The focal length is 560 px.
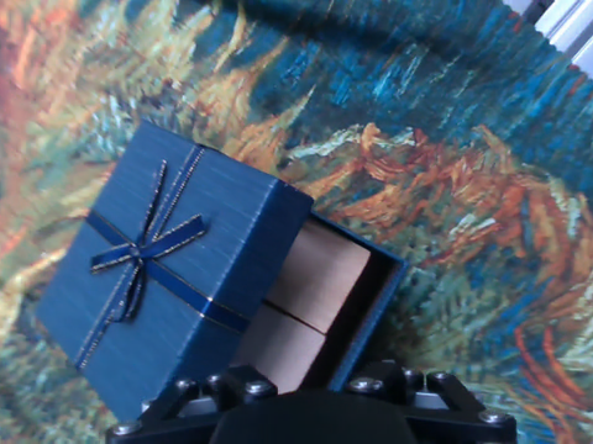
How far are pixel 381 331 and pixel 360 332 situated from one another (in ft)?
0.184

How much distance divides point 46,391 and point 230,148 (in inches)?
8.59

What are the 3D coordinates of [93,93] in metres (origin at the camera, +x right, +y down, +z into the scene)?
(-0.148, -0.094, 0.415)

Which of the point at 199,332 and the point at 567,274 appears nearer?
the point at 199,332

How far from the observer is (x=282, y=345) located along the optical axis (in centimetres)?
34.8

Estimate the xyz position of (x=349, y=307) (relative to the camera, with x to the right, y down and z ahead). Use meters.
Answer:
(0.033, 0.054, 0.350)

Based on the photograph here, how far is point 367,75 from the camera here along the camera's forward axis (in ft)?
1.343

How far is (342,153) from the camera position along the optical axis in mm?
409

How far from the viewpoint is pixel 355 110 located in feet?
1.342

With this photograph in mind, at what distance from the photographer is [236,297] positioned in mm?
293

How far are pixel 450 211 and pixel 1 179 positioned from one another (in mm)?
327

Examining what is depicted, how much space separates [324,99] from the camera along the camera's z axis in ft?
1.346

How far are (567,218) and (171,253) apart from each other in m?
0.284

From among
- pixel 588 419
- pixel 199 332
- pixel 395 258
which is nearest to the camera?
pixel 199 332

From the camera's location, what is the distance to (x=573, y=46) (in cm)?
40.9

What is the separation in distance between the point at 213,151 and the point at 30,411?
24.2 centimetres

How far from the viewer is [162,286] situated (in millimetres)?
310

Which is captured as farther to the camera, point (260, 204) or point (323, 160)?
point (323, 160)

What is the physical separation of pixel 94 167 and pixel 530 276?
328 mm

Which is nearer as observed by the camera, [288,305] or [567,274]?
[288,305]

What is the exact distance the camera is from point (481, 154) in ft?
1.335

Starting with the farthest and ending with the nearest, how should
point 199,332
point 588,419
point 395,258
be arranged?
point 588,419 → point 395,258 → point 199,332

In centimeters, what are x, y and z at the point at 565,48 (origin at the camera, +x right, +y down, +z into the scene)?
(20.1, -13.0, 40.9)
